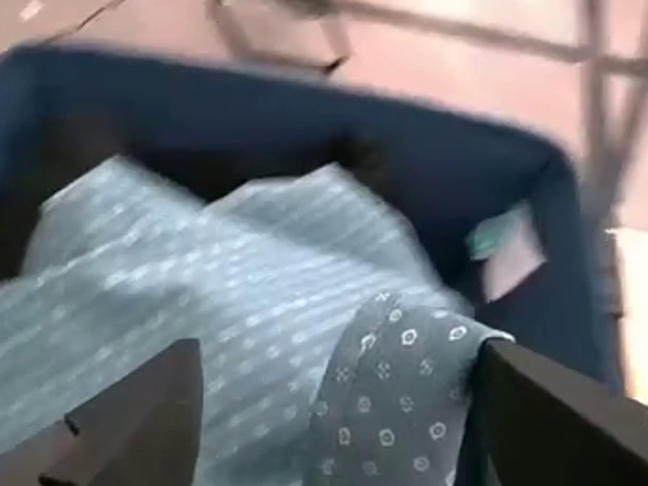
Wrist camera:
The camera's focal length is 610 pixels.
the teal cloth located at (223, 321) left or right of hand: left
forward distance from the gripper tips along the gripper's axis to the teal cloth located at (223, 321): 3.3 in
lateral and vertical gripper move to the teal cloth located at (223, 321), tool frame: 1.3 in left / 1.3 in down
